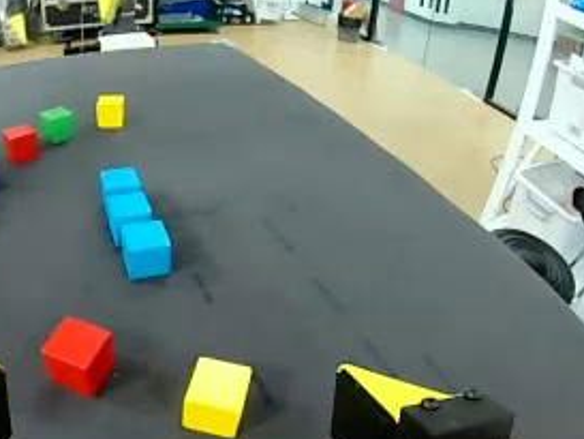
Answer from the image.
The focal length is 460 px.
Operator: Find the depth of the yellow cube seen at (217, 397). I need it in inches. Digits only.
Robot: 8.4
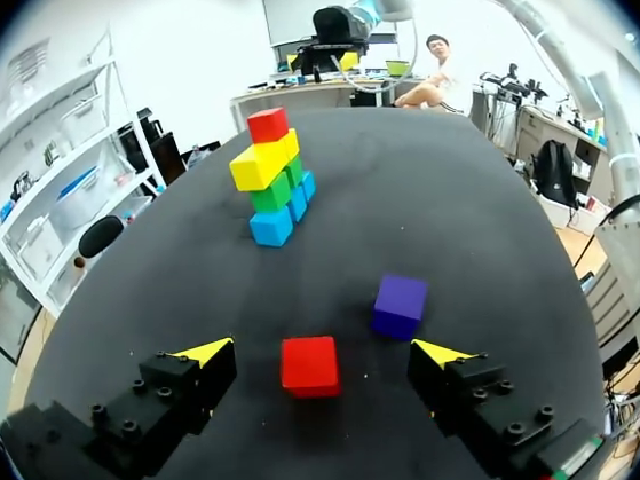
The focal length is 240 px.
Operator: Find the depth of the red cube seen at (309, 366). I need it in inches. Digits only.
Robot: 4.7
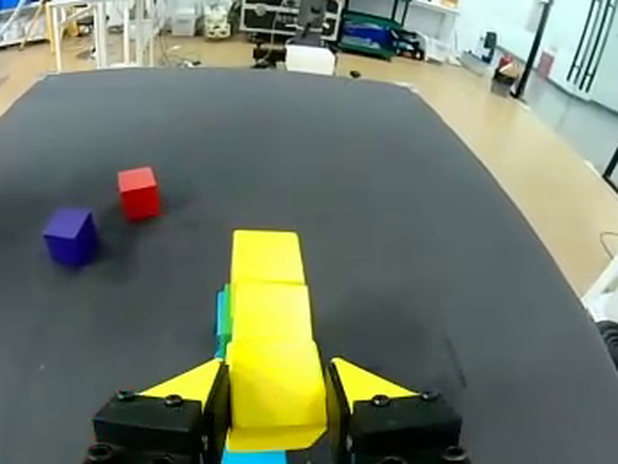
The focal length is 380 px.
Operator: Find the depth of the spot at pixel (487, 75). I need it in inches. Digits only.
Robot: 153.7
